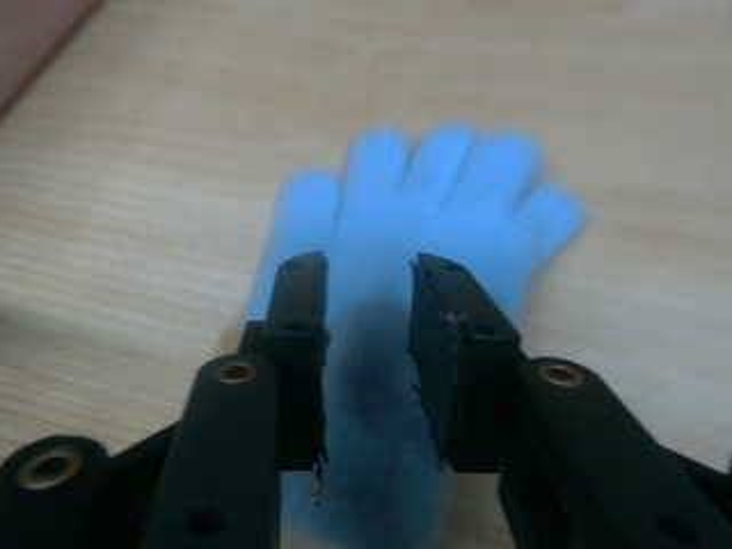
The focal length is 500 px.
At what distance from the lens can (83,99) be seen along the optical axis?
197mm

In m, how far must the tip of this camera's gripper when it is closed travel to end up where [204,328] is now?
0.06

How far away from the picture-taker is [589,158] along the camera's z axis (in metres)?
0.17

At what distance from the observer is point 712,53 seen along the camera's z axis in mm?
186

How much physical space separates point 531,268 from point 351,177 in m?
0.06

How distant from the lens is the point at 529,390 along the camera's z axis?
6.8 cm

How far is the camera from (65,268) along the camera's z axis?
155mm

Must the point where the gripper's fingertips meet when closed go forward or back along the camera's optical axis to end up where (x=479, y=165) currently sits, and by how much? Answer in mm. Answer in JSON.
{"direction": "forward", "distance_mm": 38}

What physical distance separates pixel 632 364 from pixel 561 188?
0.06 meters

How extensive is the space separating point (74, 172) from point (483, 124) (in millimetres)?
150

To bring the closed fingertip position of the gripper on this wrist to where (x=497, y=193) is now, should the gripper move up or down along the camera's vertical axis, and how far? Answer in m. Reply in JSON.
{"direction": "up", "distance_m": 0.029}

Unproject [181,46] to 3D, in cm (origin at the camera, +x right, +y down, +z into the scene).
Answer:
(-8.1, -10.0, 21.0)

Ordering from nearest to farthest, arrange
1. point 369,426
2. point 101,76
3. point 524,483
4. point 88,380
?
point 524,483 → point 369,426 → point 88,380 → point 101,76

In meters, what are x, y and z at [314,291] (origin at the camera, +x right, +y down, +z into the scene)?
(-0.009, 0.003, 0.084)

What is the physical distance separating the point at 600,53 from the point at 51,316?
21.1 cm

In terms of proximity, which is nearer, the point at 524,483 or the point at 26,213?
the point at 524,483

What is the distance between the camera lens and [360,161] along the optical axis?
0.16 metres

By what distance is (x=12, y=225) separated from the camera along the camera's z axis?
16.5cm

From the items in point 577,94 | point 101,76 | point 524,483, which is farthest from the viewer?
point 101,76

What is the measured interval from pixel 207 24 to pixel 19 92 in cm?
8.7

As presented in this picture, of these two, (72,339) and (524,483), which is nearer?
(524,483)

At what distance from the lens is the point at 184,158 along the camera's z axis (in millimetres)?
176

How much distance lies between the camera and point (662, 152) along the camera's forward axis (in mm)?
165

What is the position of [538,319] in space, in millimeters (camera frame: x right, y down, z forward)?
(46, 12, 138)

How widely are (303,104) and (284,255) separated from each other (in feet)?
0.23

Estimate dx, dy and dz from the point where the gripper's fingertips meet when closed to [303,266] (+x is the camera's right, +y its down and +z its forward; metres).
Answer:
(-0.010, -0.008, -0.019)
